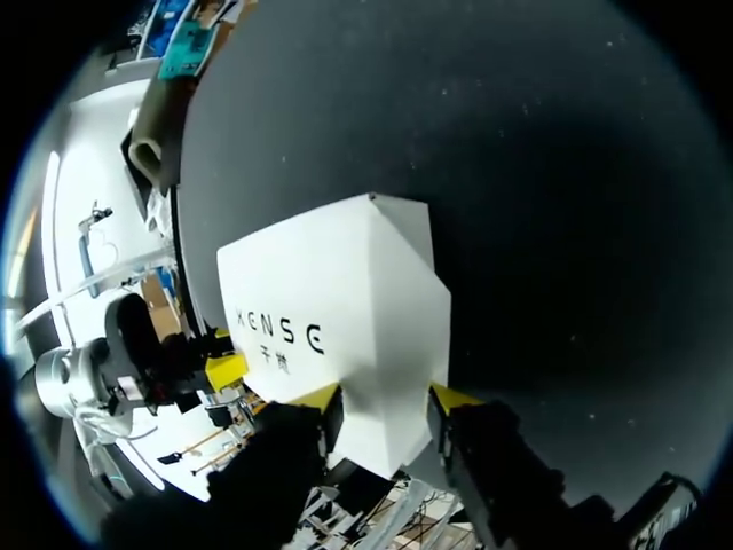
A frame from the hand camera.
Between point x=314, y=325 and point x=309, y=126, which is further from where the shot was taken?
(1) point x=309, y=126 (2) point x=314, y=325

(1)

Taking depth into account, what's the distance between point x=416, y=494 and point x=309, y=126?
(1) 229.0 centimetres (2) 109.6 centimetres

(2)

Along the viewing direction, how far away is point x=380, y=96?
(1) 15.4 centimetres (2) 6.7 centimetres (3) 10.2 centimetres (4) 23.4 centimetres

(3)

What's the camera depth reading for point x=443, y=172?
(1) 9.9 centimetres (2) 36.8 centimetres (3) 5.1 centimetres (4) 19.1 centimetres

(1)

Tell me the distance from the viewpoint to point x=389, y=389.
(1) 32.0 centimetres (2) 56.7 centimetres (3) 18.0 centimetres (4) 10.2 centimetres

(4)

Along the viewing direction, how far away is point x=416, y=494?
(1) 118.5 centimetres (2) 69.9 centimetres

(2)

Estimate depth: point x=375, y=397.
(1) 33.7 centimetres (2) 18.5 centimetres (3) 10.2 centimetres

(3)

